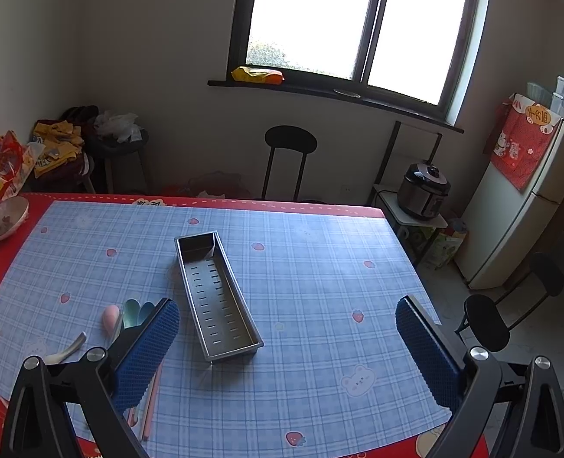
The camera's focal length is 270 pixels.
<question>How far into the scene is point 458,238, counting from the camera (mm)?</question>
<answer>1574 mm</answer>
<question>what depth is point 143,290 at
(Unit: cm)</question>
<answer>47.4 cm</answer>
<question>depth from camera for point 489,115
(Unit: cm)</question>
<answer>131.9 cm</answer>
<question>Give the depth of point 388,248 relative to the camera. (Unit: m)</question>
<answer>0.676 m</answer>
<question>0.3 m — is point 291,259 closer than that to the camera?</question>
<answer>no</answer>
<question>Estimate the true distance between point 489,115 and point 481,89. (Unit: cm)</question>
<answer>22.3 cm</answer>
